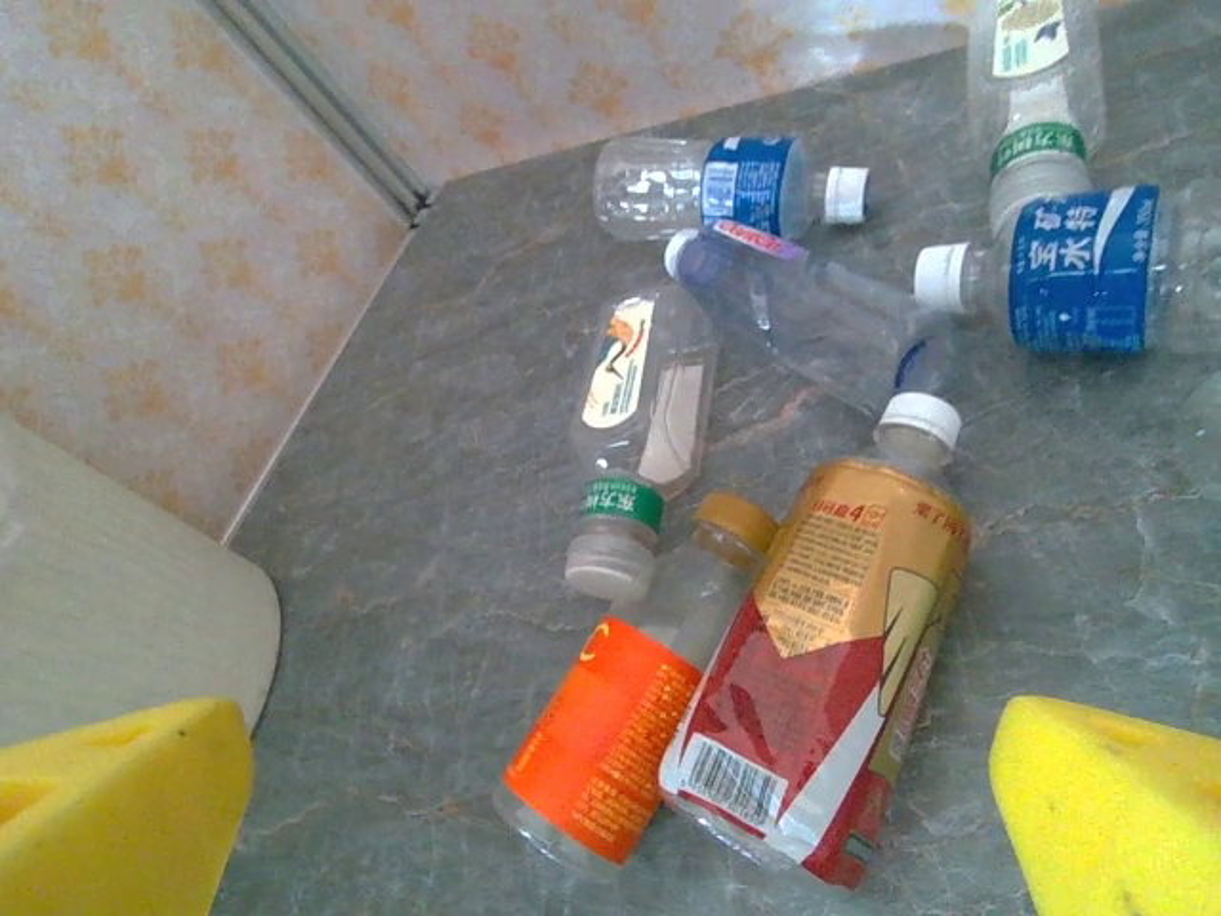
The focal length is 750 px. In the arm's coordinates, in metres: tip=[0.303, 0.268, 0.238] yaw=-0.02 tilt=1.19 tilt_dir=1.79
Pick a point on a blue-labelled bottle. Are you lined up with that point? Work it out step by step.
Blue-labelled bottle: at (1059, 268)
Spot straight below the gripper: below the picture
Error right in the picture ≈ 0.102 m
Error up in the picture ≈ 0.200 m
Picture right, in the arm's axes = (cos(yaw), sin(yaw)) = (cos(-0.02), sin(-0.02)) = (1.000, -0.020)
Picture up, in the arm's axes = (-sin(yaw), cos(yaw)) = (0.020, 1.000)
Move = error right × picture right + error up × picture up = 0.102 × (1.000, -0.020) + 0.200 × (0.020, 1.000) = (0.106, 0.198) m
Goal = tip + move = (0.303, 0.268) + (0.106, 0.198) = (0.409, 0.466) m
Length of the move = √(0.106² + 0.198²) = 0.225 m
Lined up (within 0.02 m)? 0.225 ≥ 0.02, so no
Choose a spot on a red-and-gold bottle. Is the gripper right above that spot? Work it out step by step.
Red-and-gold bottle: at (828, 668)
Spot straight below the gripper: below the picture
Error right in the picture ≈ -0.012 m
Error up in the picture ≈ 0.066 m
Picture right, in the arm's axes = (cos(yaw), sin(yaw)) = (cos(-0.02), sin(-0.02)) = (1.000, -0.020)
Picture up, in the arm's axes = (-sin(yaw), cos(yaw)) = (0.020, 1.000)
Move = error right × picture right + error up × picture up = -0.012 × (1.000, -0.020) + 0.066 × (0.020, 1.000) = (-0.011, 0.066) m
Goal = tip + move = (0.303, 0.268) + (-0.011, 0.066) = (0.292, 0.334) m
Length of the move = √((-0.011)² + 0.066²) = 0.067 m
Lined up (within 0.02 m)? 0.067 ≥ 0.02, so no
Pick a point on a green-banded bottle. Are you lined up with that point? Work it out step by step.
Green-banded bottle: at (640, 411)
Spot straight below the gripper: below the picture
Error right in the picture ≈ -0.080 m
Error up in the picture ≈ 0.208 m
Picture right, in the arm's axes = (cos(yaw), sin(yaw)) = (cos(-0.02), sin(-0.02)) = (1.000, -0.020)
Picture up, in the arm's axes = (-sin(yaw), cos(yaw)) = (0.020, 1.000)
Move = error right × picture right + error up × picture up = -0.080 × (1.000, -0.020) + 0.208 × (0.020, 1.000) = (-0.076, 0.210) m
Goal = tip + move = (0.303, 0.268) + (-0.076, 0.210) = (0.227, 0.478) m
Length of the move = √((-0.076)² + 0.210²) = 0.223 m
Lined up (within 0.02 m)? 0.223 ≥ 0.02, so no
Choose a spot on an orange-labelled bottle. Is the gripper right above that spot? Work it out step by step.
Orange-labelled bottle: at (619, 735)
Spot straight below the gripper: below the picture
Error right in the picture ≈ -0.095 m
Error up in the picture ≈ 0.059 m
Picture right, in the arm's axes = (cos(yaw), sin(yaw)) = (cos(-0.02), sin(-0.02)) = (1.000, -0.020)
Picture up, in the arm's axes = (-sin(yaw), cos(yaw)) = (0.020, 1.000)
Move = error right × picture right + error up × picture up = -0.095 × (1.000, -0.020) + 0.059 × (0.020, 1.000) = (-0.094, 0.061) m
Goal = tip + move = (0.303, 0.268) + (-0.094, 0.061) = (0.209, 0.329) m
Length of the move = √((-0.094)² + 0.061²) = 0.112 m
Lined up (within 0.02 m)? 0.112 ≥ 0.02, so no
